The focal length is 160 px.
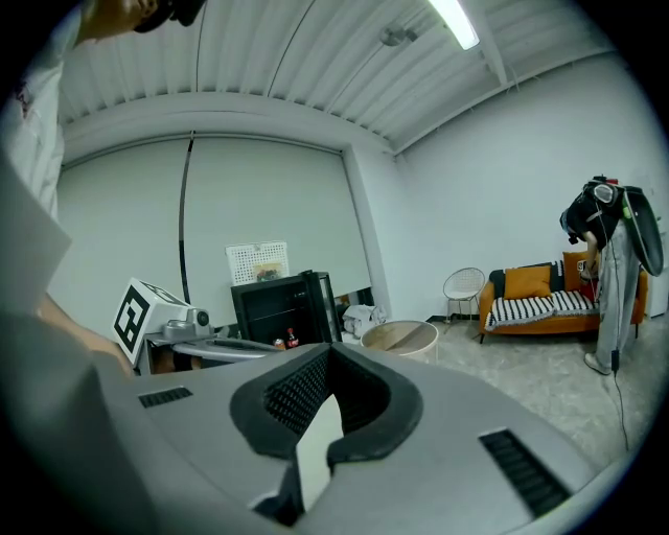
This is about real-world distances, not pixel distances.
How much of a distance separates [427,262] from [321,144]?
2200 millimetres

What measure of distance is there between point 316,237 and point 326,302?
70.8 centimetres

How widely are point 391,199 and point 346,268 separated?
1167 mm

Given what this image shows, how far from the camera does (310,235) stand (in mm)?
1495

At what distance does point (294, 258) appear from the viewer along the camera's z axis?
1.372 metres

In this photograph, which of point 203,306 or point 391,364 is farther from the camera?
point 203,306

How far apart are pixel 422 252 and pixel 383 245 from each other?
929 millimetres

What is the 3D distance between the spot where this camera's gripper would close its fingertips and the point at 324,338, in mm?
720

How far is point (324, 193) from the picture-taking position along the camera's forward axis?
1656 millimetres

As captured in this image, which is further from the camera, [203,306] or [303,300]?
[203,306]

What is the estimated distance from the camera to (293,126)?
135.9cm

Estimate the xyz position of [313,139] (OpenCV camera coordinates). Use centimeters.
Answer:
(-23.5, -150.0, 159.7)

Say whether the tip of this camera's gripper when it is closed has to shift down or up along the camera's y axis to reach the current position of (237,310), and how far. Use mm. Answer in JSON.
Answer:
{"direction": "down", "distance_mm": 146}

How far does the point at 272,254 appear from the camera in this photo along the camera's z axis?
2.777 feet

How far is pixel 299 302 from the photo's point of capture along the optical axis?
2.729 feet

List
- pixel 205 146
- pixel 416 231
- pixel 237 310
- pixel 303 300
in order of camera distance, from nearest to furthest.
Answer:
pixel 237 310 < pixel 303 300 < pixel 205 146 < pixel 416 231

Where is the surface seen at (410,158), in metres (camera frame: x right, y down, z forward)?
(1.255, -1.721, 2.124)

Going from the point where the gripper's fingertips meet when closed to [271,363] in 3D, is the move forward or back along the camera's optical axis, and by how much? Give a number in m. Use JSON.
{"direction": "back", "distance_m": 0.030}

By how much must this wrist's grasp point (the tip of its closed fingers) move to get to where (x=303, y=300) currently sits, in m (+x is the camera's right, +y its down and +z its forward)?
(-0.147, 0.137, 0.709)

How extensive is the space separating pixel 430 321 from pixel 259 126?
3273mm

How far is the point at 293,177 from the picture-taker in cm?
148.2

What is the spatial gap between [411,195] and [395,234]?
937mm

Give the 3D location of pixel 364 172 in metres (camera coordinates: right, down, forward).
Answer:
(0.387, -1.125, 1.762)

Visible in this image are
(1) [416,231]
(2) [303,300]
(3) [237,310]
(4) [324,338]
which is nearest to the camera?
(3) [237,310]

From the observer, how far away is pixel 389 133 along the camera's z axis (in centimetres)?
195.0

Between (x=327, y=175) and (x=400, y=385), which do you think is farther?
(x=327, y=175)

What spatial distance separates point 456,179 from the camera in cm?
165.2
